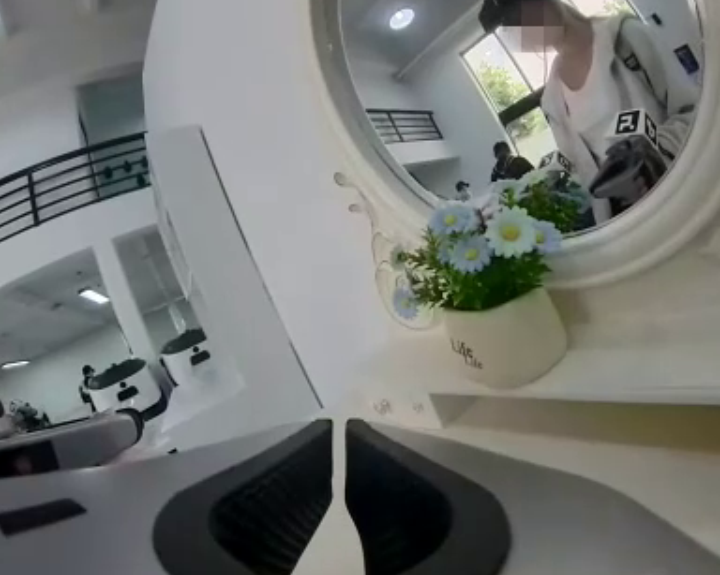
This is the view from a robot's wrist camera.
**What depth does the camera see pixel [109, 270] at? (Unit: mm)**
2310 mm.

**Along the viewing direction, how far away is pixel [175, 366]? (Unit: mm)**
1945 mm.

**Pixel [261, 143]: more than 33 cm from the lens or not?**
Yes.

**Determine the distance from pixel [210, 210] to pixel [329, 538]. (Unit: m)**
1.148 m.

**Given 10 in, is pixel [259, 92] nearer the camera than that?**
No.

